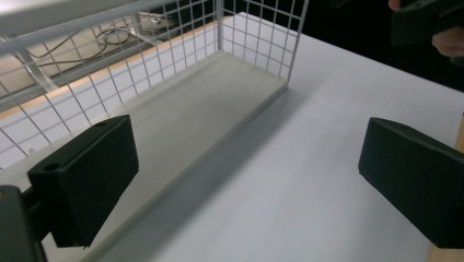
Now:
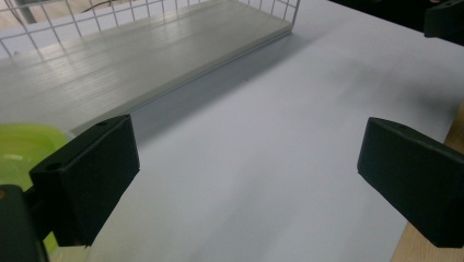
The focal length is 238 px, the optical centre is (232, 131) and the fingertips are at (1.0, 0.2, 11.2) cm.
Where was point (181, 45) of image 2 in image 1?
[185, 122]
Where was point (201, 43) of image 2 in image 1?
[205, 117]
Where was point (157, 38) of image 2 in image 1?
[161, 116]
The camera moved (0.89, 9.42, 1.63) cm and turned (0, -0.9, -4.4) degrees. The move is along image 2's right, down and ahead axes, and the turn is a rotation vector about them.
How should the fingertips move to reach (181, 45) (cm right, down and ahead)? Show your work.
In image 1: (185, 122)
Lens distortion: small
With the camera's turn undone = (185, 122) rotated by (0, 0.9, 4.4) degrees = (190, 119)
Shift in y = 119 - 45 = 74 px
Pixels from centre = 119 - 131 = -12 px
Depth = (focal length * move down - pixels from centre * move ahead) / shift = (238 * 9.42 - (-12) * 1.63) / 74 = (2241.96 - (-19.56)) / 74 = 2261.52 / 74 = 30.6 cm
Right of the camera = (x - centre x) * depth / focal length = (181 - 232) * 30.6 / 238 = -6.6 cm
Down from the camera = (y - centre y) * depth / focal length = (45 - 131) * 30.6 / 238 = -11.1 cm
Offset = (right, down, depth) - fingertips = (-6.6, -11.1, 30.6) - (1.0, 0.2, 11.2) = (-7.6, -11.3, 19.4) cm
Between the fingers? no
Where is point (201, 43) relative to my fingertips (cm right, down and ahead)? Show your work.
In image 1: (205, 117)
Lens distortion: small
With the camera's turn undone = (205, 117) rotated by (0, 0.9, 4.4) degrees = (210, 115)
Shift in y = 115 - 43 = 72 px
Pixels from centre = 115 - 131 = -16 px
Depth = (focal length * move down - pixels from centre * move ahead) / shift = (238 * 9.42 - (-16) * 1.63) / 72 = (2241.96 - (-26.08)) / 72 = 2268.04 / 72 = 31.5 cm
Right of the camera = (x - centre x) * depth / focal length = (201 - 232) * 31.5 / 238 = -4.1 cm
Down from the camera = (y - centre y) * depth / focal length = (43 - 131) * 31.5 / 238 = -11.6 cm
Offset = (right, down, depth) - fingertips = (-4.1, -11.6, 31.5) - (1.0, 0.2, 11.2) = (-5.1, -11.8, 20.3) cm
Between the fingers? no
